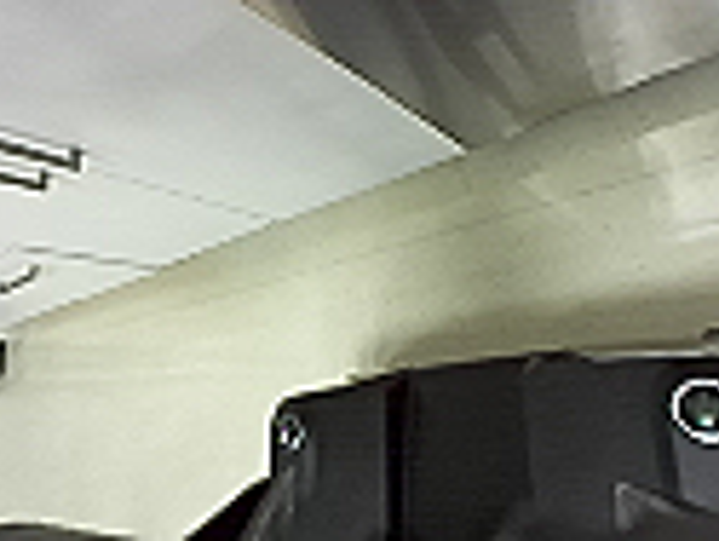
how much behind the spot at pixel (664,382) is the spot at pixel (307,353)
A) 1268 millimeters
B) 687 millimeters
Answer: B
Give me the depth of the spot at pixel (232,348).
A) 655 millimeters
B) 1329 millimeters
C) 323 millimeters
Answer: B
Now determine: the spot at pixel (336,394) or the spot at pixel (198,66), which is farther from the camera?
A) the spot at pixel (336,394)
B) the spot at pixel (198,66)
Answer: A
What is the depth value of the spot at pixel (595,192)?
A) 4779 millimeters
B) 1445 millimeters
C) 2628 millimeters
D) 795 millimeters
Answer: D
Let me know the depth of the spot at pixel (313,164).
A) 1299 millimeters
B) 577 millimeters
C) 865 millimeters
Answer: C
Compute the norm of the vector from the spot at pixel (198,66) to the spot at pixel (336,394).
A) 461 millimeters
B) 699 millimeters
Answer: A
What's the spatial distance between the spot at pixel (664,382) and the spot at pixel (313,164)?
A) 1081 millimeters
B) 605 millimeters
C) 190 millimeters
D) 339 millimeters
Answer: B
